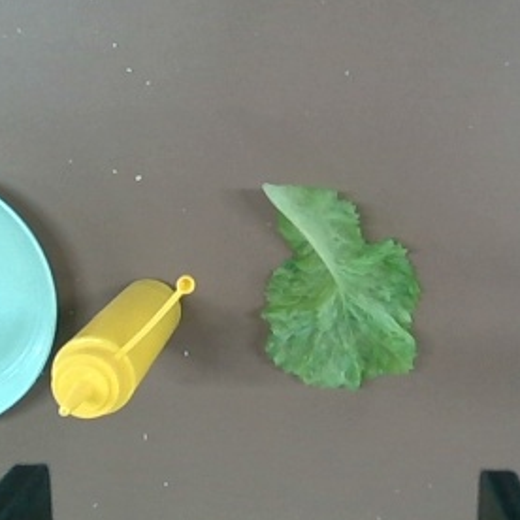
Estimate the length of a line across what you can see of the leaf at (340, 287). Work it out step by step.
Physical span ≈ 14.2 cm
Edges: (339, 387), (342, 199)
Apparent span = √((342 - 339)² + (387 - 199)²) = 188 px
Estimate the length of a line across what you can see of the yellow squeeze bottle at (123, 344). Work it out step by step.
Physical span ≈ 4.2 cm
Edges: (91, 323), (151, 362)
Apparent span = √((151 - 91)² + (362 - 323)²) = 72 px
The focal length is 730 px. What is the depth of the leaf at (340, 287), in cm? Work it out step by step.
Distance = focal length · physical span / apparent span = 730 · 14.2 / 188 = 55.1 cm
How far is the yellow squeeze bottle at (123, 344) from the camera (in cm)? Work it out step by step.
Distance = focal length · physical span / apparent span = 730 · 4.2 / 72 = 42.6 cm
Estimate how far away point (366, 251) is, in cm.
52.9
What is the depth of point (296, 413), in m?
0.56
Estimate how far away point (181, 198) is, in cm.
53.3
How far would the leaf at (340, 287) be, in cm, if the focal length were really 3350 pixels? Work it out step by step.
Distance = focal length · physical span / apparent span = 3350 · 14.2 / 188 = 253.0 cm
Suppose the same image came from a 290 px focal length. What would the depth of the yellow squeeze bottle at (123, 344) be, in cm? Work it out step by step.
Distance = focal length · physical span / apparent span = 290 · 4.2 / 72 = 16.9 cm
